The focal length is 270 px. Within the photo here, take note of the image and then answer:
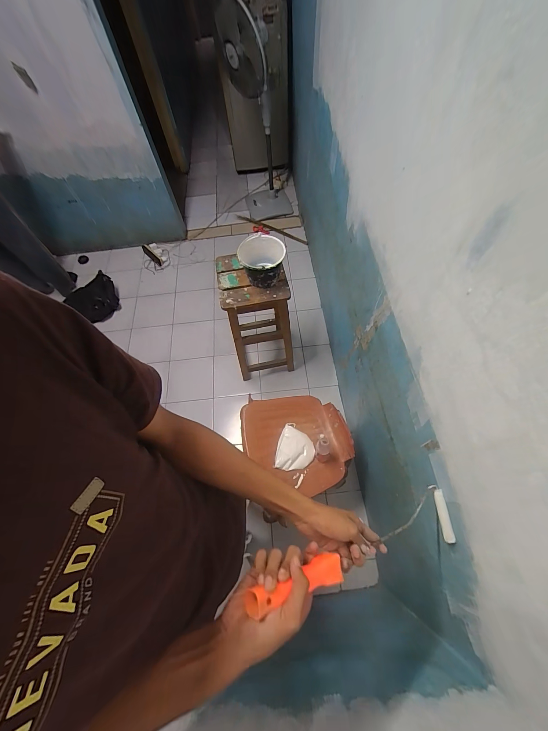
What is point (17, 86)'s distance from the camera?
4.337ft

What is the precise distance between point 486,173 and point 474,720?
3.184 feet

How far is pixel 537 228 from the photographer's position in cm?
38.9

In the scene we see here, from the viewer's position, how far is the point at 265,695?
0.649 metres

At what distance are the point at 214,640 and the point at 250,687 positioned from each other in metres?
0.618

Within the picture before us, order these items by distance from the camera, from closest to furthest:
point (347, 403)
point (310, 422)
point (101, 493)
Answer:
1. point (101, 493)
2. point (310, 422)
3. point (347, 403)

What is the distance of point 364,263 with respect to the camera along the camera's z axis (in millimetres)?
1185

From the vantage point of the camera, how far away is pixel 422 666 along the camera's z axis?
663 millimetres

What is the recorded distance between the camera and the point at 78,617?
0.674ft

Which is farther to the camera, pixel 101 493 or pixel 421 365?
pixel 421 365

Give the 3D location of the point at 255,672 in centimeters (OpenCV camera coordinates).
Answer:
(-4.9, 82.8, 73.3)

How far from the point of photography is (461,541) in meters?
0.631

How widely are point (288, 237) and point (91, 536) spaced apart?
2490mm

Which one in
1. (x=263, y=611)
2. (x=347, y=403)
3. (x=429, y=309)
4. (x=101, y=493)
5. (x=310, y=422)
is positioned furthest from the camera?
(x=347, y=403)

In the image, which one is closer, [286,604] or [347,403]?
[286,604]

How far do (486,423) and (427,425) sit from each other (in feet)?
0.675

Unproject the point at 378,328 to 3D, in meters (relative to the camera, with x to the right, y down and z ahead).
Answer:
(0.383, -0.135, 0.997)

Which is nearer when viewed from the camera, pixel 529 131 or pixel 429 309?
pixel 529 131

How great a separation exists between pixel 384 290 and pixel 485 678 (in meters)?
0.995

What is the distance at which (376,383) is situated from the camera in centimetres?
108.1

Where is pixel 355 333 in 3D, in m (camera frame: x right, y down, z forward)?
(0.370, -0.146, 1.234)

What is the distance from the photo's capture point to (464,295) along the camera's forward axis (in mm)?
542

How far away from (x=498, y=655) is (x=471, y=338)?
646 mm
